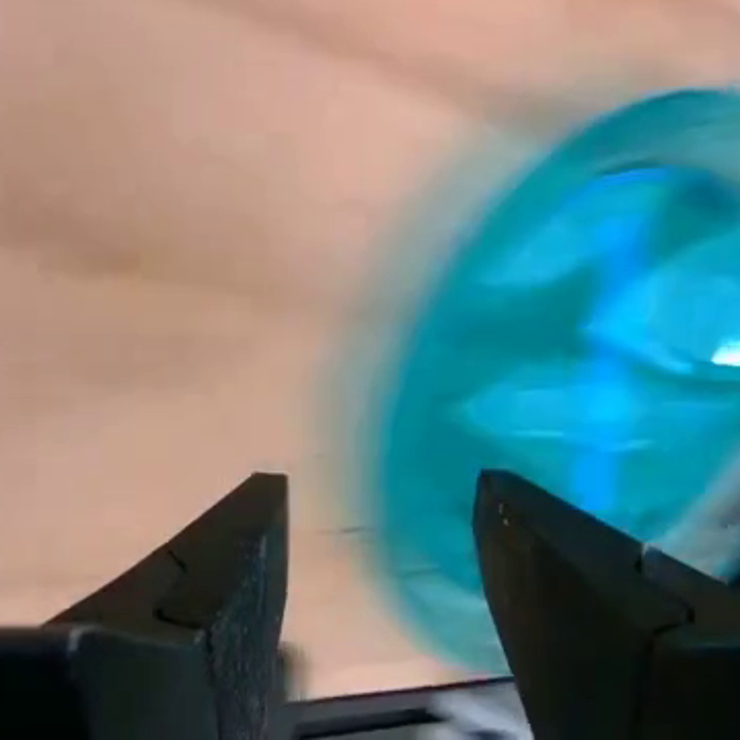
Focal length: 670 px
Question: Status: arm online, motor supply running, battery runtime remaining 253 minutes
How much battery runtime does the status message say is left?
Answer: The status message says 253 minutes of battery runtime remain.

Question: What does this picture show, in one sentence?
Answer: It shows a blurry close view of a glossy teal dish-like object on a pale wooden-looking surface, with two black gripper jaws in front.

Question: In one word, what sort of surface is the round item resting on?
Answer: Table

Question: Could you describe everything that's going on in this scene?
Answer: Two dark gripper jaws reach in from the bottom of the view over a light, wood-toned surface. On the right is a shiny, rounded teal-blue object that looks like a plate or shallow dish, partly cut off by the edge of the photo. The picture is blurry, as if the camera was moving.

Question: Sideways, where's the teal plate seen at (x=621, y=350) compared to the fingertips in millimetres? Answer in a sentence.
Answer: Measured sideways from the fingers, the position of the teal plate seen at (x=621, y=350) is 66mm to the right.

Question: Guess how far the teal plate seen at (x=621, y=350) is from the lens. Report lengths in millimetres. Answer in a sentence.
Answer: The camera's distance to the teal plate seen at (x=621, y=350) comes out to 174mm.

